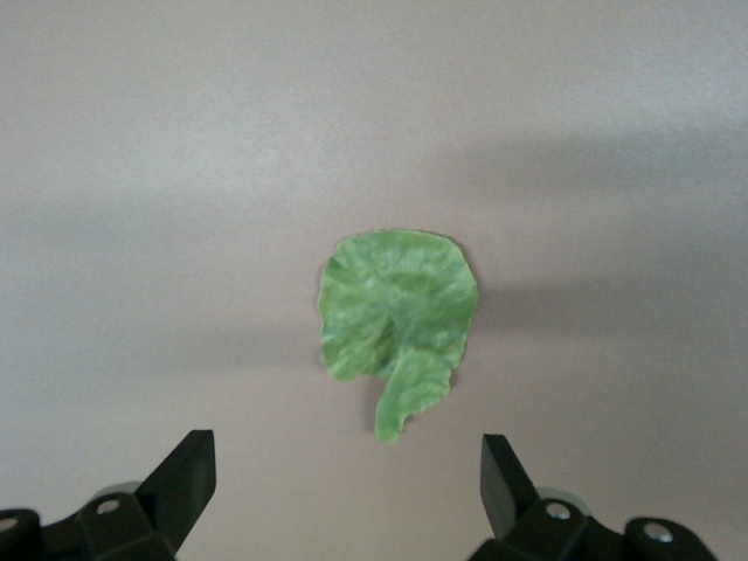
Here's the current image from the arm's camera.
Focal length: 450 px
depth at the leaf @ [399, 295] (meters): 0.294
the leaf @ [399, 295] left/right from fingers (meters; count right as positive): +0.024
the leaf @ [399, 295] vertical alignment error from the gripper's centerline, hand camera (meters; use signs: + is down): -0.045
